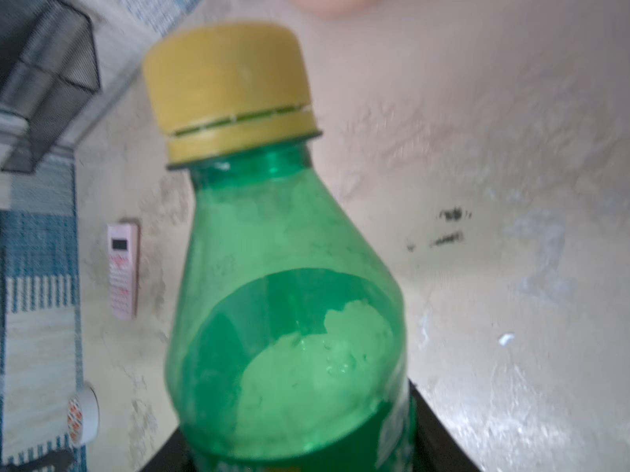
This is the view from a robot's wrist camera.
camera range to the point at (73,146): 64.8 cm.
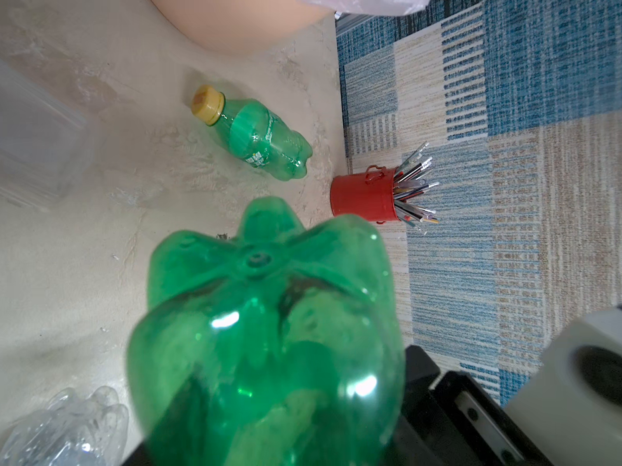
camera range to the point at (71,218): 17.0 cm.
